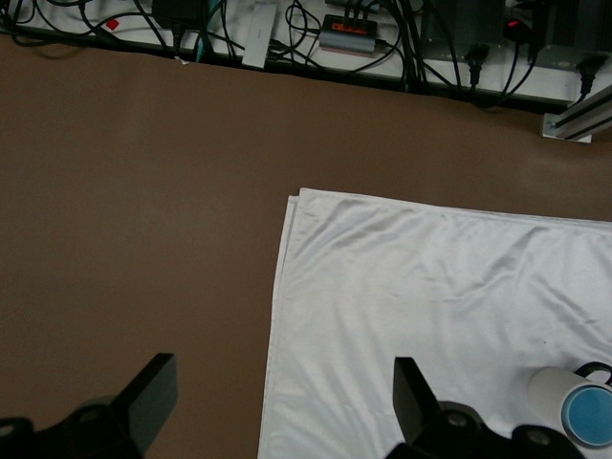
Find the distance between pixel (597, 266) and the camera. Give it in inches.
23.7 in

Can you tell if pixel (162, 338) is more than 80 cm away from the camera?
no

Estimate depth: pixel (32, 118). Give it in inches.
25.1 in

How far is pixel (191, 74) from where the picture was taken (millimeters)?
641 mm

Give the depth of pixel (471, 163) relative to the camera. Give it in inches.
24.4 in

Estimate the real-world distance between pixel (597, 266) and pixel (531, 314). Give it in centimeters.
13.5 cm

